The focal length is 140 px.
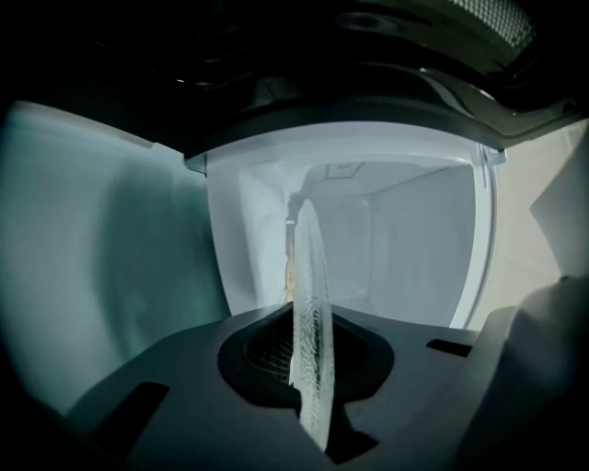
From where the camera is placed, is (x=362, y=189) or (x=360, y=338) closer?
(x=360, y=338)

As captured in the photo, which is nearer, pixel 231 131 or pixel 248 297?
pixel 231 131

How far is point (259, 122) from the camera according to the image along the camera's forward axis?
0.184ft

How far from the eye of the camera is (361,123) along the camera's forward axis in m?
0.065

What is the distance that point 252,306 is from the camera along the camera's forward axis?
10.3 centimetres

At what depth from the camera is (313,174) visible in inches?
8.11

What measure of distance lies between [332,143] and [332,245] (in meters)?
0.294

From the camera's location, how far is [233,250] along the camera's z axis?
9.6 cm

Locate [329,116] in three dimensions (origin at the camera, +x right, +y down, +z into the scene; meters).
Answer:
(0.015, -0.058, 0.055)

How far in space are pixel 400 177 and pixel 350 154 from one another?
0.125 m

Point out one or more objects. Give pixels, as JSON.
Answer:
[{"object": "glass turntable plate", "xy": [308, 294]}]

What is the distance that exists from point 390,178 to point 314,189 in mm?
152

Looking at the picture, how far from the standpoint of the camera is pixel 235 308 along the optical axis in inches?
4.12

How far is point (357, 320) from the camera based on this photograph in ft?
0.229

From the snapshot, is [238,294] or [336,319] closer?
[336,319]

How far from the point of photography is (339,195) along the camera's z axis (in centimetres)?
31.3

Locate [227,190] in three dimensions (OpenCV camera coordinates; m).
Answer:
(-0.049, -0.030, 0.089)
